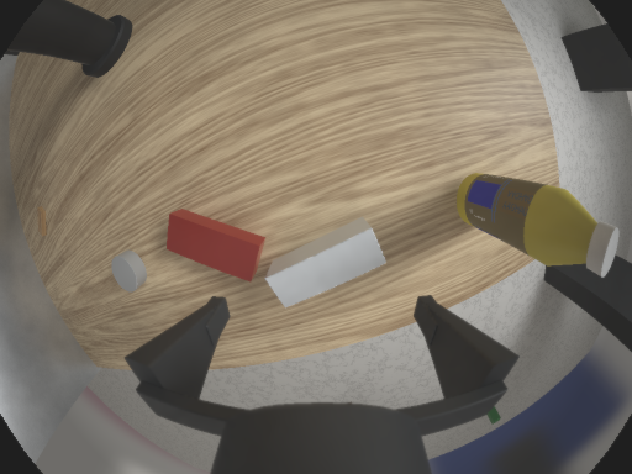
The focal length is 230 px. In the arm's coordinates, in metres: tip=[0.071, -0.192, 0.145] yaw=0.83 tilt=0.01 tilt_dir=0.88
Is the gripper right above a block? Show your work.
Block: at (325, 263)
Going straight down, the gripper lands at: (320, 266)
Error right in the image ≈ 0.004 m
Error up in the image ≈ 0.003 m
Image right, in the arm's axes = (cos(yaw), sin(yaw)) = (cos(0.83), sin(0.83)) = (0.675, 0.738)
Image up, in the arm's axes = (-sin(yaw), cos(yaw)) = (-0.738, 0.675)
Move = error right × image right + error up × image up = 0.004 × (0.675, 0.738) + 0.003 × (-0.738, 0.675) = (0.000, 0.005) m
New position = tip + move = (0.071, -0.192) + (0.000, 0.005) = (0.071, -0.187) m
Length of the move = √(0.000² + 0.005²) = 0.005 m
Lined up (within 0.02 m)? 0.005 < 0.02, so yes
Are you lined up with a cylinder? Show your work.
Cylinder: at (128, 270)
Going straight down, the gripper lands at: (320, 266)
Error right in the image ≈ -0.221 m
Error up in the image ≈ -0.019 m
Image right, in the arm's axes = (cos(yaw), sin(yaw)) = (cos(0.83), sin(0.83)) = (0.675, 0.738)
Image up, in the arm's axes = (-sin(yaw), cos(yaw)) = (-0.738, 0.675)
Move = error right × image right + error up × image up = -0.221 × (0.675, 0.738) + (-0.019) × (-0.738, 0.675) = (-0.135, -0.176) m
New position = tip + move = (0.071, -0.192) + (-0.135, -0.176) = (-0.064, -0.368) m
Length of the move = √((-0.135)² + (-0.176)²) = 0.222 m
Lined up (within 0.02 m)? 0.222 ≥ 0.02, so no
